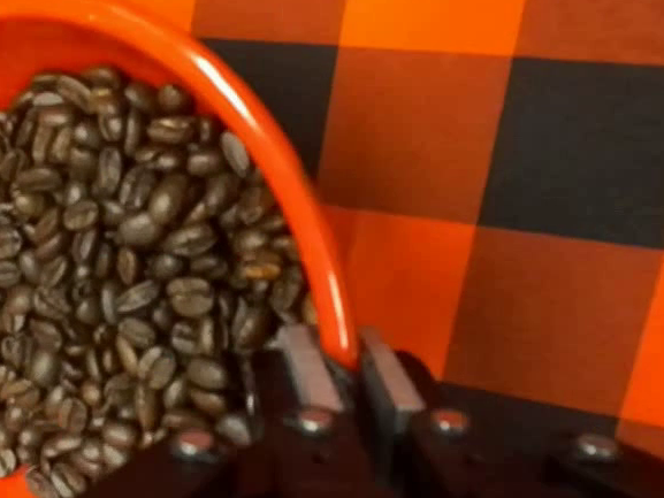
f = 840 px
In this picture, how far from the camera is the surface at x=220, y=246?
The surface at x=220, y=246 sits about 20.3 cm away.

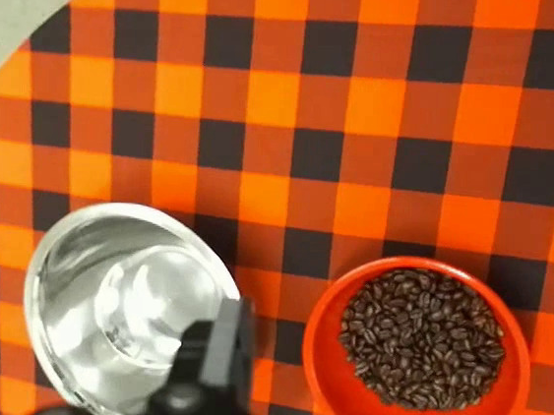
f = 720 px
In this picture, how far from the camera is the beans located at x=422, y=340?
The beans located at x=422, y=340 sits about 55.2 cm away.

